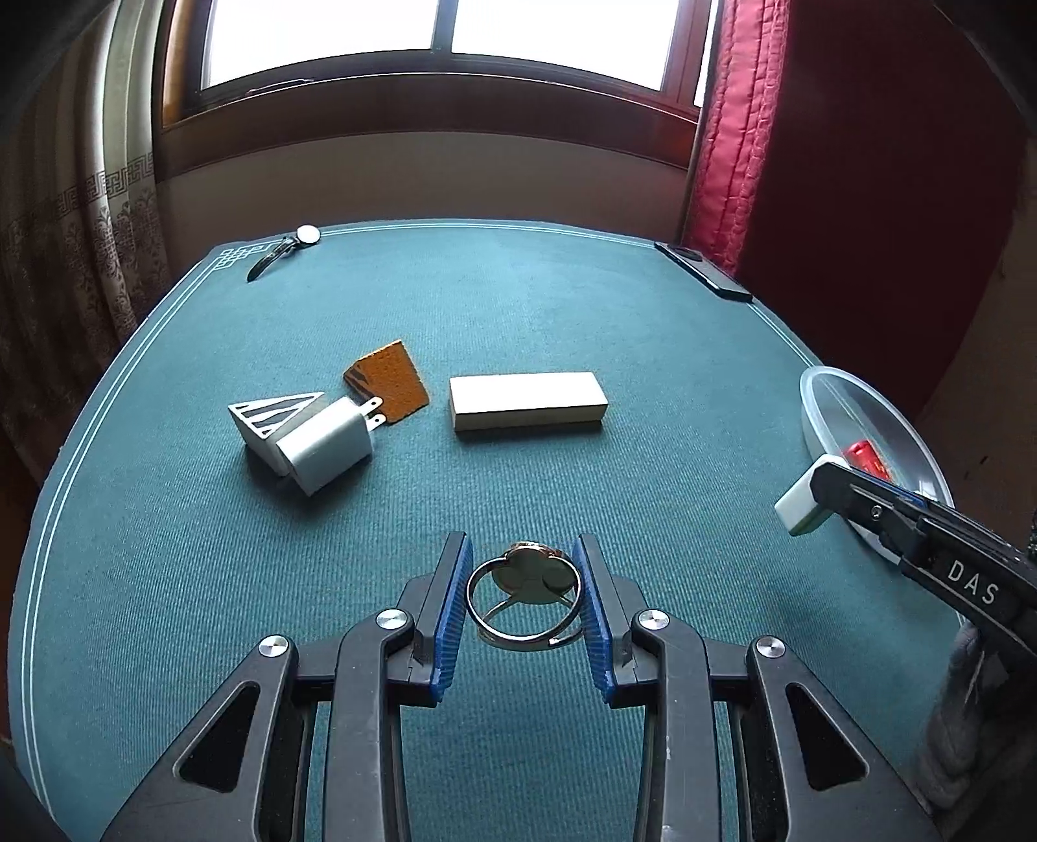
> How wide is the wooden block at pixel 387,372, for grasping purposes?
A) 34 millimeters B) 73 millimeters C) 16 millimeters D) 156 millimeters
A
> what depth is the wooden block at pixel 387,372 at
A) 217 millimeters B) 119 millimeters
A
